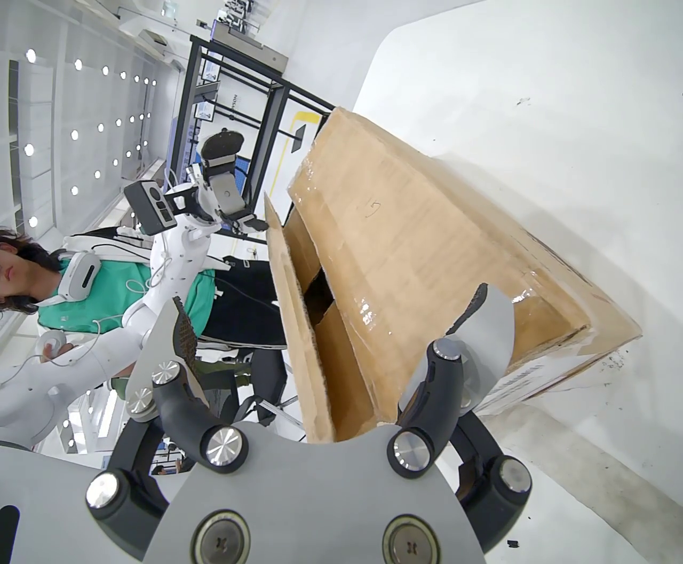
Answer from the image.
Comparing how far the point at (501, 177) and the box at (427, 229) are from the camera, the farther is the point at (501, 177).
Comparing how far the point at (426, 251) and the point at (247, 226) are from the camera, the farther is the point at (247, 226).
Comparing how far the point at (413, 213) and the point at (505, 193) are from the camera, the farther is the point at (505, 193).
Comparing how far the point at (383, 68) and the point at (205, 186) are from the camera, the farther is the point at (383, 68).
